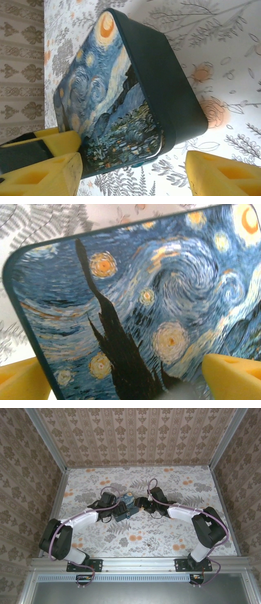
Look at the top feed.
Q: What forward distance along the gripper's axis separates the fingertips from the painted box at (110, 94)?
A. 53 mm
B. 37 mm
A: A
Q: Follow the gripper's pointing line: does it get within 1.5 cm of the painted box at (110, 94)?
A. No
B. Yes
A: A
